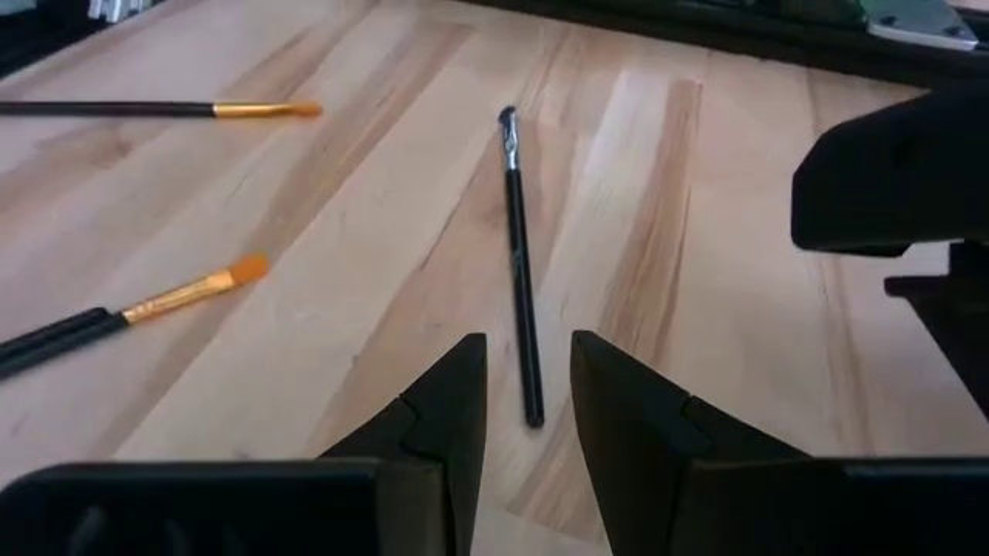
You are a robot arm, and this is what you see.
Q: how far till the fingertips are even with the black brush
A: roughly 3.0 in
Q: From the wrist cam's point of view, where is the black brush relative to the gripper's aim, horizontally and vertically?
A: left: 0.1 in, then up: 0.1 in
